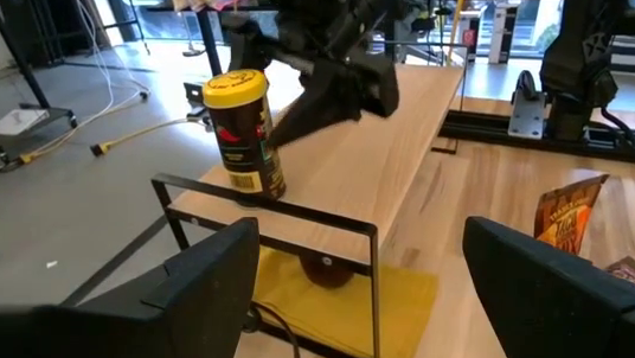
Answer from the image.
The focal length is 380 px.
[request] How far into the scene is the surface at (358, 26), counting from the camera? Report lengths in cm.
[reply] 32.8 cm
[request] Work out which of the jar at (245, 138) and the surface at (564, 142) is closer to the camera.
[reply] the jar at (245, 138)
[request] camera to the surface at (15, 234) longer than camera to the surface at (23, 173)? Reply YES or NO.
[reply] NO
[request] distance from camera to the surface at (499, 269)? Report lengths in cm.
[reply] 8.7 cm
[request] Depth check: which is nearer the camera, the surface at (427, 100) or the surface at (515, 343)?
[reply] the surface at (515, 343)
